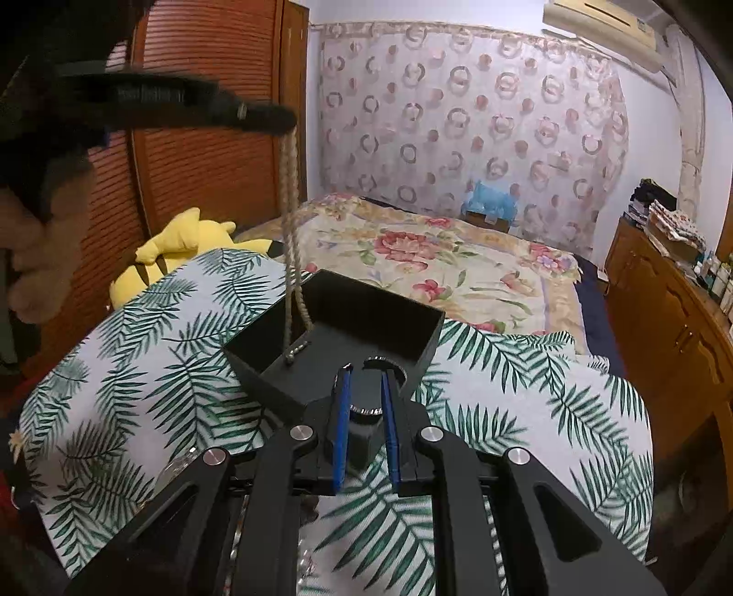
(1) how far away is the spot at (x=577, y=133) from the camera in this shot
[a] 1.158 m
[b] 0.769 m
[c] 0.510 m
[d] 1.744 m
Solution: a
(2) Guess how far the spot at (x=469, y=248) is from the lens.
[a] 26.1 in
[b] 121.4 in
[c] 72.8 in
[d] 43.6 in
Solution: d
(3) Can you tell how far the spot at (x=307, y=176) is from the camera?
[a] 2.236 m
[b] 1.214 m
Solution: a
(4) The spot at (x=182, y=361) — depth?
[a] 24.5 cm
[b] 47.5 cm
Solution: a
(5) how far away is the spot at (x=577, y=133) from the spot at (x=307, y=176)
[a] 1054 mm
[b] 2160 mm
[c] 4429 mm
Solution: b
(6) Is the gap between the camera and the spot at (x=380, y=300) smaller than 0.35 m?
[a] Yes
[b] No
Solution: a
